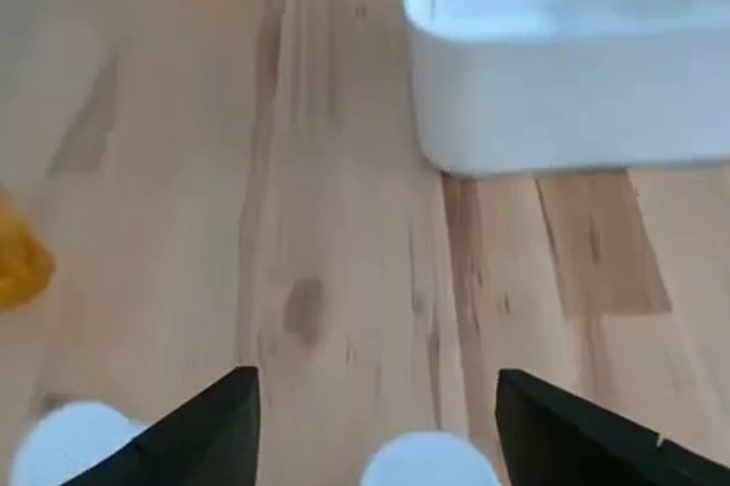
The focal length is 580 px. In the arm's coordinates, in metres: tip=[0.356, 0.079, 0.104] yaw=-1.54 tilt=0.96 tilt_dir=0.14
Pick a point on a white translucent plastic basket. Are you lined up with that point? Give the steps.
White translucent plastic basket: pixel (639, 67)
Spot straight below the gripper: (398, 465)
Offset right in the picture ~ 0.103 m
Offset up in the picture ~ 0.151 m
Picture right, in the arm's axes = (cos(yaw), sin(yaw)) = (cos(-1.54), sin(-1.54)) = (0.031, -1.000)
Picture up, in the arm's axes = (-sin(yaw), cos(yaw)) = (1.000, 0.031)
Move = offset right * picture right + offset up * picture up = 0.103 * (0.031, -1.000) + 0.151 * (1.000, 0.031) = (0.154, -0.098) m
New position = tip + move = (0.356, 0.079) + (0.154, -0.098) = (0.510, -0.019) m
Length of the move = sqrt(0.154**2 + (-0.098)**2) = 0.183 m
Lined up (within 0.02 m)? 0.183 >= 0.02, so no
